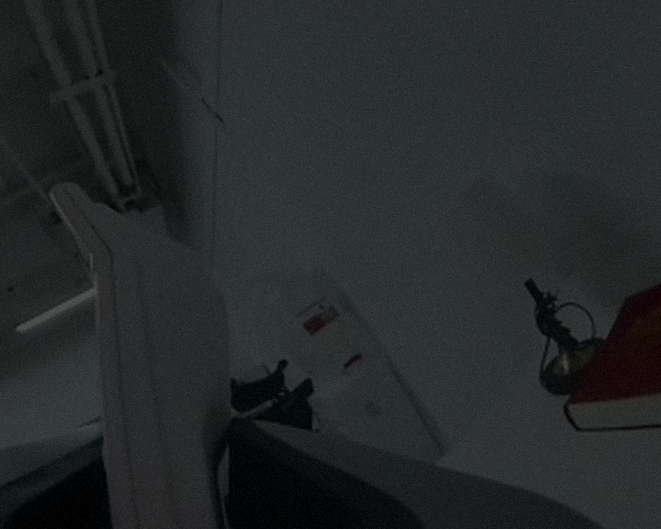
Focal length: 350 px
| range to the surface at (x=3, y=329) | 348 centimetres |
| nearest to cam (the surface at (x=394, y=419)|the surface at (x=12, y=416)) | the surface at (x=394, y=419) |
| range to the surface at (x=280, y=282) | 150 centimetres |
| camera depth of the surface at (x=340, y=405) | 131 centimetres |
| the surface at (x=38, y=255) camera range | 312 centimetres |
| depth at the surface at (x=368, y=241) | 118 centimetres |
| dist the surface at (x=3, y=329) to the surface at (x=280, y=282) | 482 centimetres |
